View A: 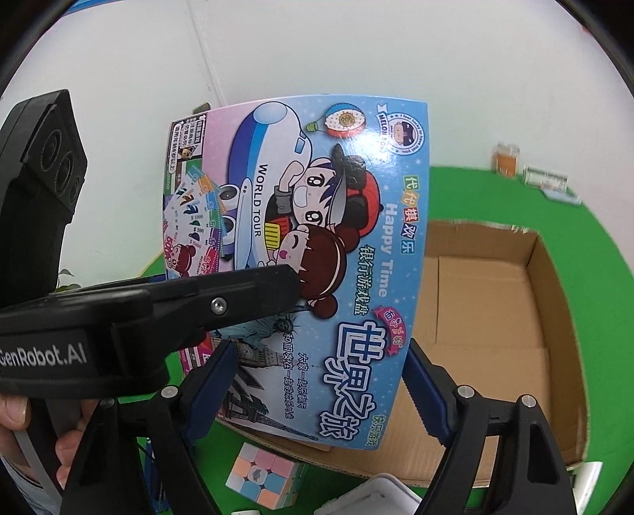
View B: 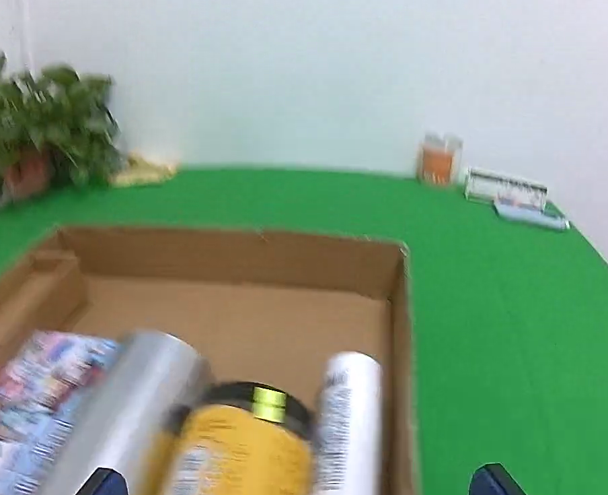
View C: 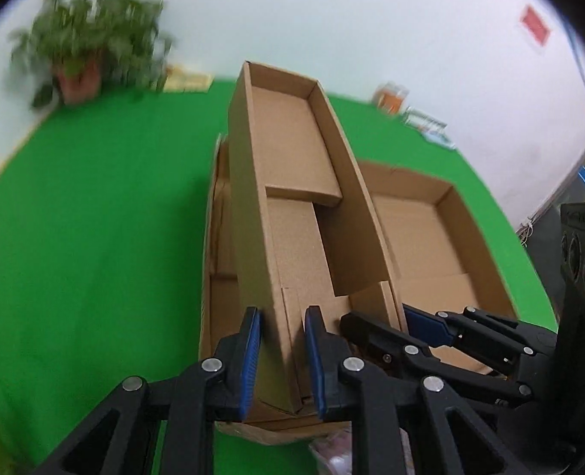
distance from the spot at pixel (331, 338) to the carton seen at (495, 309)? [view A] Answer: Roughly 39.1 cm in a straight line.
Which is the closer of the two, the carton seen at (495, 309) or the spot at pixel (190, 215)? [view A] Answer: The nearer one is the spot at pixel (190, 215).
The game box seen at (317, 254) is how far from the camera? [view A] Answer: The game box seen at (317, 254) sits about 10.3 cm away.
